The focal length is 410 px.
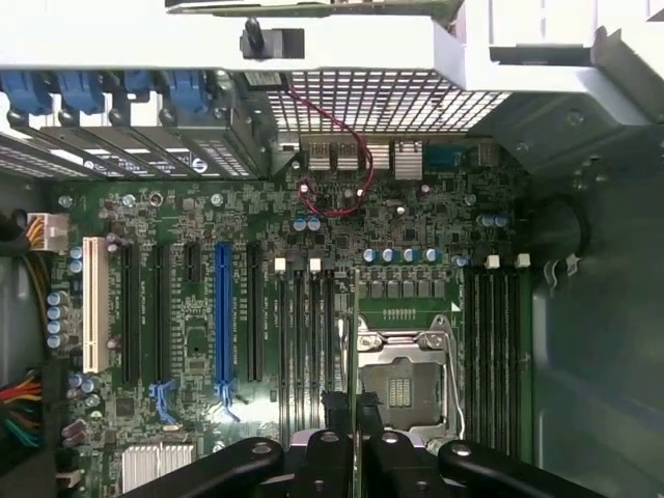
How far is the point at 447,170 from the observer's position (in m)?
0.277

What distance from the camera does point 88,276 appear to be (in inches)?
10.08

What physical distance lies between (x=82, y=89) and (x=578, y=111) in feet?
0.622

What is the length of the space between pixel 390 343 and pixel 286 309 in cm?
7.2

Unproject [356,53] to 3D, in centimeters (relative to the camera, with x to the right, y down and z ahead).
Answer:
(0.8, -6.2, 12.5)

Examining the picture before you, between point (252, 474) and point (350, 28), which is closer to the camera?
point (252, 474)

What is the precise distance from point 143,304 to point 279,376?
102 mm

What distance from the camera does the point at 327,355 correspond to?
0.271 metres

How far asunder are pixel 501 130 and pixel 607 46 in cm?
8.2

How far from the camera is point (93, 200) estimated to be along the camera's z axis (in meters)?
0.271

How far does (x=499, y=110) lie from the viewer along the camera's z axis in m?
0.203

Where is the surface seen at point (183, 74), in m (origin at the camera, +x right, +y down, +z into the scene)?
(-0.054, -0.066, 0.149)

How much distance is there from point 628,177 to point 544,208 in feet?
0.242

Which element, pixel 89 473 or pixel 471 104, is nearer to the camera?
pixel 471 104

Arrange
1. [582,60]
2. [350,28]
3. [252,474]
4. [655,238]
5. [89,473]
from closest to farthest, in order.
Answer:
[252,474], [350,28], [582,60], [655,238], [89,473]

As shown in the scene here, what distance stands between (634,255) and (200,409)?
262mm

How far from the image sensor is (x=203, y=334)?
271 millimetres

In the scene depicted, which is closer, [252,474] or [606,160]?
[252,474]

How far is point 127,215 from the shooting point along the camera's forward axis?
27.1cm

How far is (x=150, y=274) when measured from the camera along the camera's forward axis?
0.270 meters

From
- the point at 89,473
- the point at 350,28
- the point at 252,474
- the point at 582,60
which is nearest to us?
the point at 252,474

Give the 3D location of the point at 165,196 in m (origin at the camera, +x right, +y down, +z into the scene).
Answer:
(-0.111, -0.038, 0.272)

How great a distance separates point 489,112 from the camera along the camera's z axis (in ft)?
0.680
